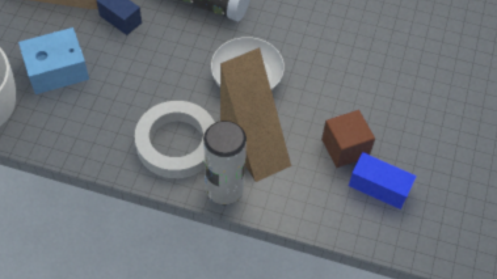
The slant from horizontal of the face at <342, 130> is 0°.
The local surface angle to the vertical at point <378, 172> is 90°.
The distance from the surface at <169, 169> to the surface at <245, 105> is 136 mm.
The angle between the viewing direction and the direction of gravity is 33°.
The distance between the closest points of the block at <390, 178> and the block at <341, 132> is 7 mm.
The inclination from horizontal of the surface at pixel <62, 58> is 1°.
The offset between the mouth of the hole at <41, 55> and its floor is 10 mm.
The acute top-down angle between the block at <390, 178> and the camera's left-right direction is 27°.
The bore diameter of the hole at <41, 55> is 18 mm.
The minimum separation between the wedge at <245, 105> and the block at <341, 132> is 57 mm.
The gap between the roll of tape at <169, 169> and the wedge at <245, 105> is 12 mm.
